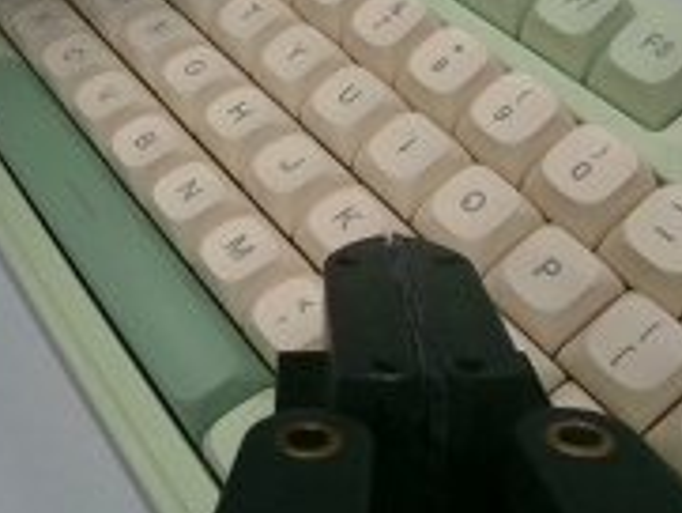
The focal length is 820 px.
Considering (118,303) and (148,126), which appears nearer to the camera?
(118,303)

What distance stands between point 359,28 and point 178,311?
7.3 cm

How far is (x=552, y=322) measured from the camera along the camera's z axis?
0.448 ft

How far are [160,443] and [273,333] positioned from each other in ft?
0.092

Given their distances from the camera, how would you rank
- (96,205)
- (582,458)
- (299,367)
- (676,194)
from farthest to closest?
(96,205)
(676,194)
(299,367)
(582,458)

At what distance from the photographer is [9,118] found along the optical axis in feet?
0.620

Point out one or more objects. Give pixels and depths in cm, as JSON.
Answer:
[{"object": "long green space bar", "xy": [88, 228], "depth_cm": 16.6}]

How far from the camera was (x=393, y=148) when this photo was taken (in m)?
0.161

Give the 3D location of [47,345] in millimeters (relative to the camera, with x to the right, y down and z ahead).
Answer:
(-67, 20, 186)

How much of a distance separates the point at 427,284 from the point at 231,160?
8.6cm

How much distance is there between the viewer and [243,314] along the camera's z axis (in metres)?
0.150

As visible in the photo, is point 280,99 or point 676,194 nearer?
point 676,194

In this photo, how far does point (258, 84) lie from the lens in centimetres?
18.6

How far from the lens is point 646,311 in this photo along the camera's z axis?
133 mm

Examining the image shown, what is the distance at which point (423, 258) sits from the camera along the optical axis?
0.104 m

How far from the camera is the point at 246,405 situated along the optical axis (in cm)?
13.9

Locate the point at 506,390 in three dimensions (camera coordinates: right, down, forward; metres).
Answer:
(0.015, 0.012, 0.076)

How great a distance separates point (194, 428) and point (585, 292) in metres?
0.070
